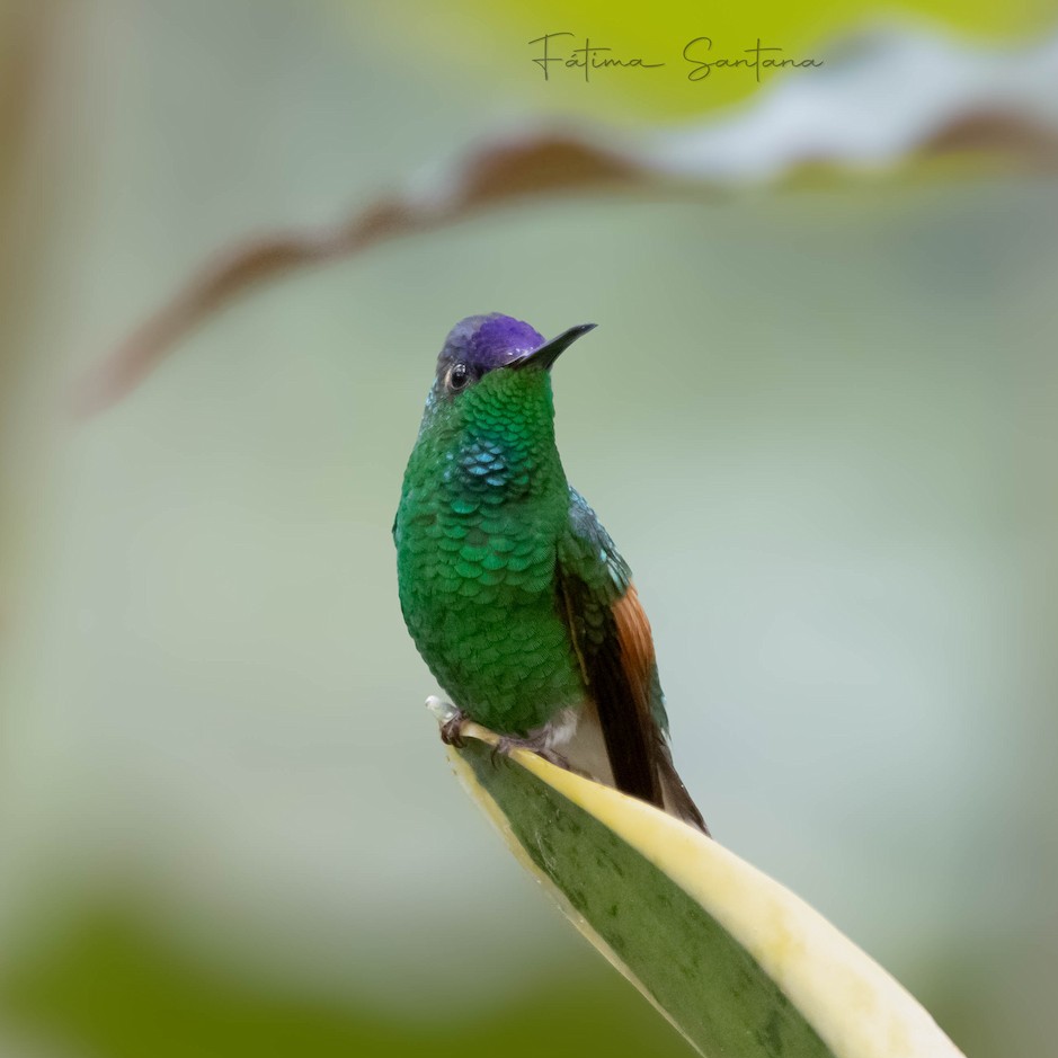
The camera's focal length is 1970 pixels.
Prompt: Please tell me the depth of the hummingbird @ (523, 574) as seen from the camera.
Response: approximately 10.9 inches

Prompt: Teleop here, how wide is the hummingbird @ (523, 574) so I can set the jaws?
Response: approximately 1.2 inches

